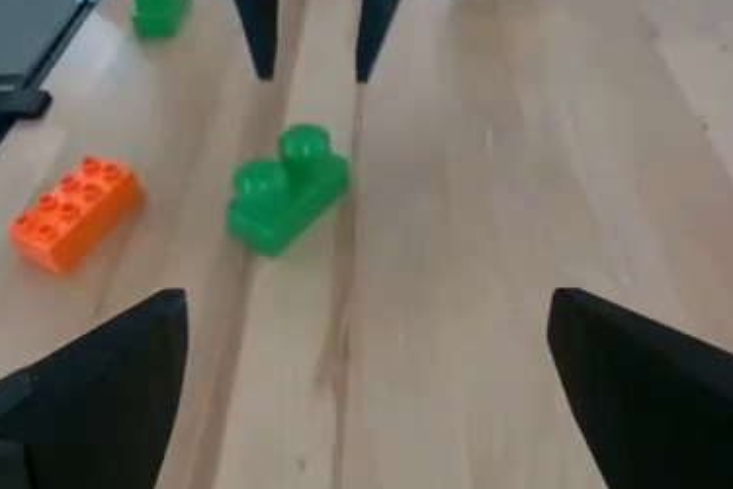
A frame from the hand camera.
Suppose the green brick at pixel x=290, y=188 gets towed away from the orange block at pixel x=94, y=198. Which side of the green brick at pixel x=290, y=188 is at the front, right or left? right
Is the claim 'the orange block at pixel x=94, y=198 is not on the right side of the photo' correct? yes
